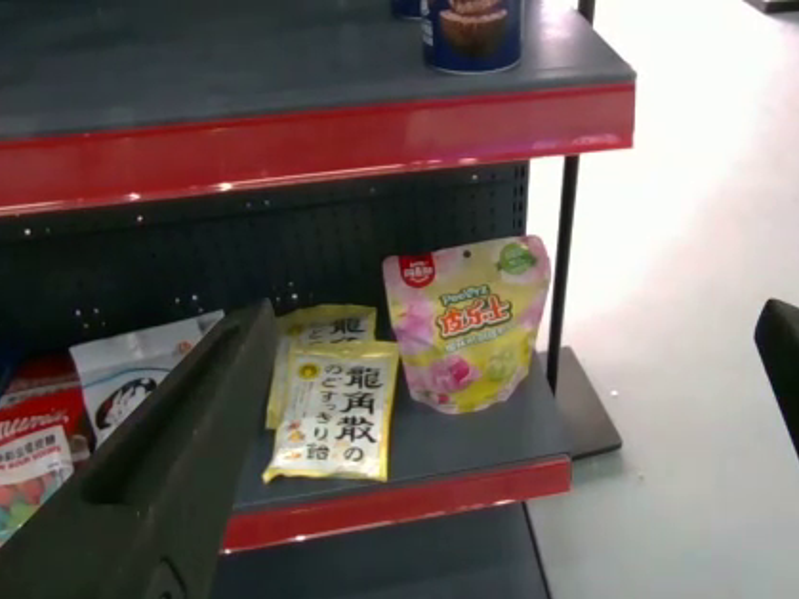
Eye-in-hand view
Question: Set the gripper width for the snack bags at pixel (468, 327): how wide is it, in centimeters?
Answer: 16 cm

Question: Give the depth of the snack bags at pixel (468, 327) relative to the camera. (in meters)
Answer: 0.67 m

